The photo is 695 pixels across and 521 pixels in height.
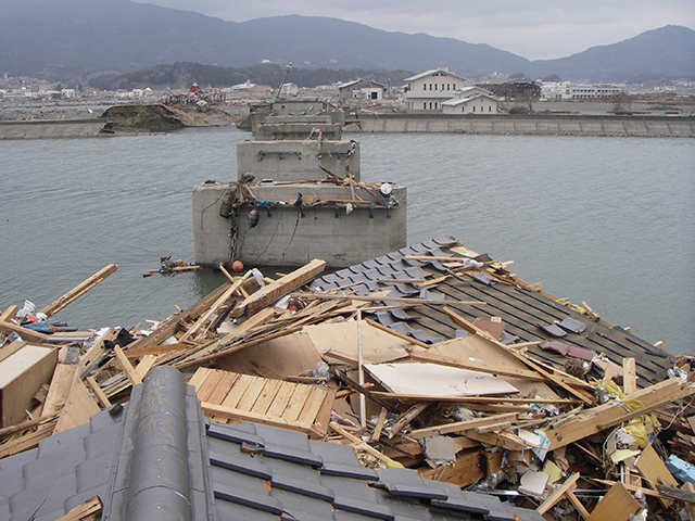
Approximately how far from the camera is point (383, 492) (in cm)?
429

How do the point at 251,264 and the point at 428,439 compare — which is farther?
the point at 251,264

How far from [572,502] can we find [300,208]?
20.9 m

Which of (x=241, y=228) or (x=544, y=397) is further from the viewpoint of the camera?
(x=241, y=228)

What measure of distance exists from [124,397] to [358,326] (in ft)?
12.3

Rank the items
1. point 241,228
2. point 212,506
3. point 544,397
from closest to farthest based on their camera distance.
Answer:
point 212,506
point 544,397
point 241,228

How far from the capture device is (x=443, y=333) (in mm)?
11234

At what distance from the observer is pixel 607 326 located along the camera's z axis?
13.6m

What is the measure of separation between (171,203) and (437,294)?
99.2 feet

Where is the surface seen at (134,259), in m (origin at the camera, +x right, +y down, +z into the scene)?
(-10.20, -0.03, 28.94)

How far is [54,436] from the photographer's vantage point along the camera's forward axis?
13.8 ft

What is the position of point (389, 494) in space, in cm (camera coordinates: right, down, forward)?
(30, 166, 429)

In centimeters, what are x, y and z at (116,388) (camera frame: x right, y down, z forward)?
(-315, 174, 826)

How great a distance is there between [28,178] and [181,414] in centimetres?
5242

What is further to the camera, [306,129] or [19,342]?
[306,129]

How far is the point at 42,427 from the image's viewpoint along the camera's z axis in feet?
23.7

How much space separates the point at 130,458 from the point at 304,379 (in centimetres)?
517

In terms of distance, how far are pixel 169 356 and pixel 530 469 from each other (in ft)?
17.5

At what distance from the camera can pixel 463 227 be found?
111 ft

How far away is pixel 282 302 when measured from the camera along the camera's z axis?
12273 millimetres

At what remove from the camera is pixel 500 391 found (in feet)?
25.6

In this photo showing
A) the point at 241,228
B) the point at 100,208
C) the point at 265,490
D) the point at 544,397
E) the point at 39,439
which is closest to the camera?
the point at 265,490

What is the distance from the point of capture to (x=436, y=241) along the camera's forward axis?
17844 mm
